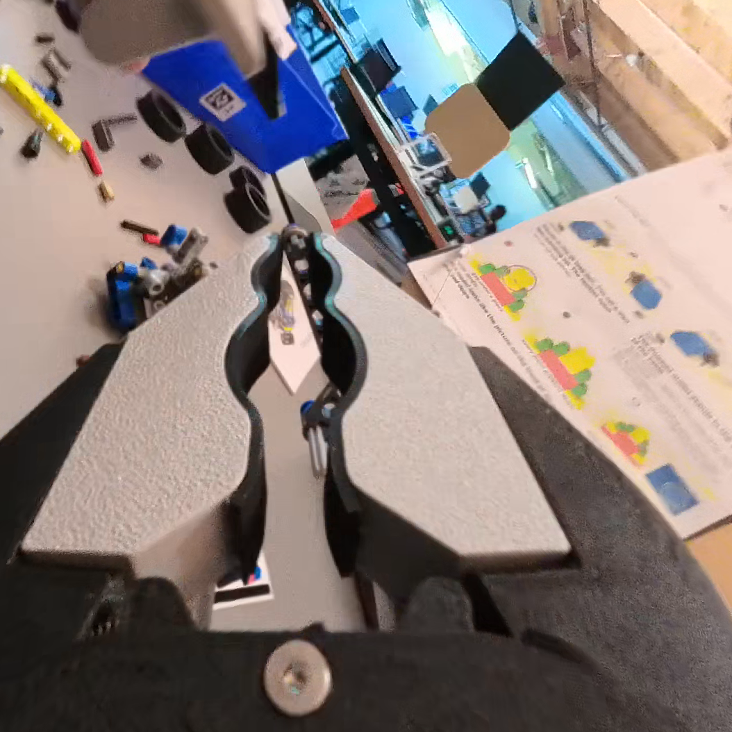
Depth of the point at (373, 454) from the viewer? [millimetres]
Estimated at 79 mm.
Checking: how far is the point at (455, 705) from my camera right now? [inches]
About 2.1 in from the camera.
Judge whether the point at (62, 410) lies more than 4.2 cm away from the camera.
Yes
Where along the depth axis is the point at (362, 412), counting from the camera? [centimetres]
That's 8.4 cm.
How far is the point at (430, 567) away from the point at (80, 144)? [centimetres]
Estimated: 31.9 cm.
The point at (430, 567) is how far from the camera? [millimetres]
71 mm.
